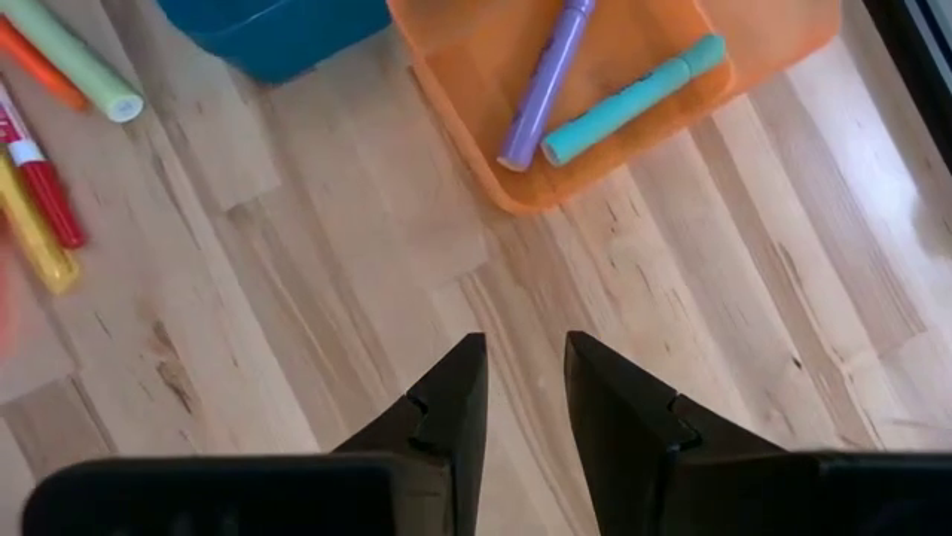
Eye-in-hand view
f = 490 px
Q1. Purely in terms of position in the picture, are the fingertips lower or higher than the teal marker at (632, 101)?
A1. Lower

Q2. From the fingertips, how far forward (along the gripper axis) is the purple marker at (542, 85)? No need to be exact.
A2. 19 centimetres

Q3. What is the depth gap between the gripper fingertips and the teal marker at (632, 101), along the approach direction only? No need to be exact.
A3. 18 centimetres

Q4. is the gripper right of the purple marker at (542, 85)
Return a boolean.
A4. False

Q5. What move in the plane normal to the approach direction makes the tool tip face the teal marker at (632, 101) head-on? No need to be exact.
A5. 7 centimetres right and 5 centimetres up

